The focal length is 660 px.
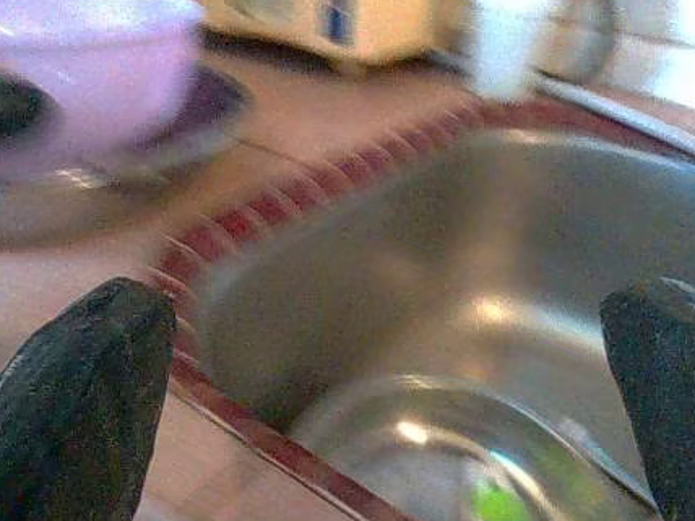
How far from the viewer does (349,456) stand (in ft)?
1.048

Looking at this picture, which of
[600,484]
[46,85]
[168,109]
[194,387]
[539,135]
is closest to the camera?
[194,387]

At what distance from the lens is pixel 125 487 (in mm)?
79

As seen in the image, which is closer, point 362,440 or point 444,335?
point 362,440

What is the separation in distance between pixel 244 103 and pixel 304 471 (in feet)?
0.563

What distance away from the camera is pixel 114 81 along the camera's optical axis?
9.23 inches

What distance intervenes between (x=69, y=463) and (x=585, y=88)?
454mm

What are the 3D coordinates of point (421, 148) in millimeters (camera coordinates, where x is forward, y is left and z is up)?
(360, -40, 62)

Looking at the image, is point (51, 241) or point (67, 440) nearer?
point (67, 440)

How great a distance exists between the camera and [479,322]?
0.420 m

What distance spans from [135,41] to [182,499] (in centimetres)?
16.2

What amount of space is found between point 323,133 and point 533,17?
14.9 centimetres

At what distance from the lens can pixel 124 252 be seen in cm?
22.8

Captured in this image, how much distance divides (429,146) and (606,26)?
0.593 feet

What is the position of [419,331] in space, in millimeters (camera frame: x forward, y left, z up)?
(400, -44, -44)

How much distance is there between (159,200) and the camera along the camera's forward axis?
0.835ft

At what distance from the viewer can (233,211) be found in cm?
26.2

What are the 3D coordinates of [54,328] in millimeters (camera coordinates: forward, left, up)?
(76, 34, -8)

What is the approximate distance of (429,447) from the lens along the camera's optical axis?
0.332 meters

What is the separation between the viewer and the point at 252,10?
0.419m

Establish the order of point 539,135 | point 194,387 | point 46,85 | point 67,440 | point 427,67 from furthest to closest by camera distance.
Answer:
1. point 427,67
2. point 539,135
3. point 46,85
4. point 194,387
5. point 67,440

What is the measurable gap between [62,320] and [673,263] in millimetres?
385
